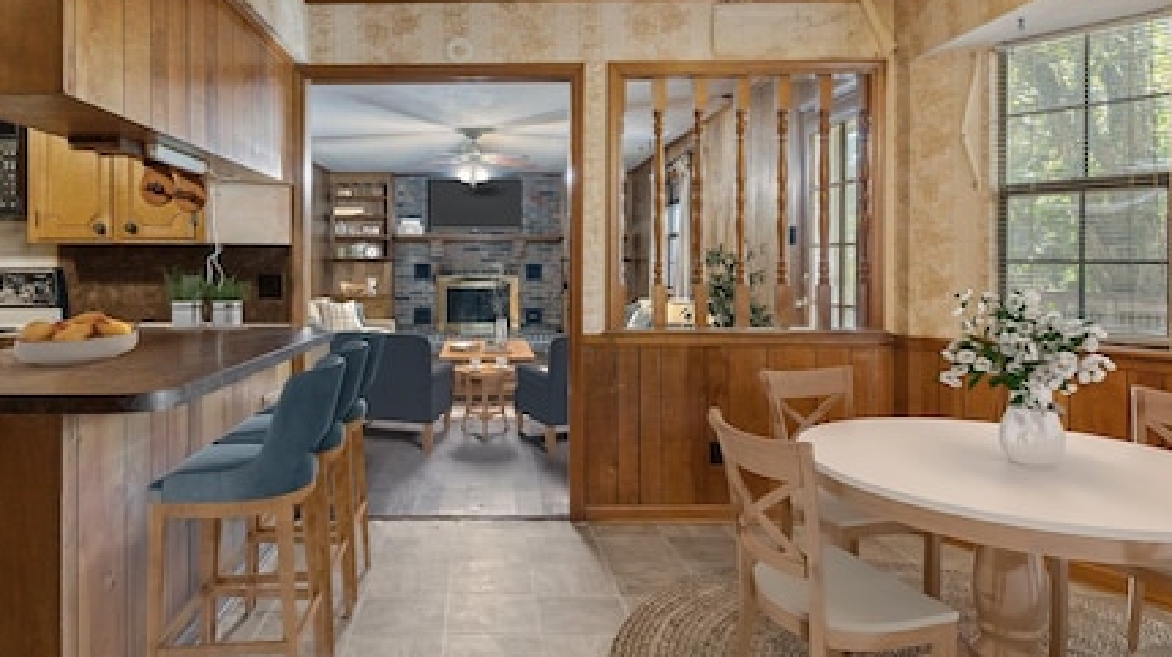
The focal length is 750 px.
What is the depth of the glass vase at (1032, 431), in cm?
195.1
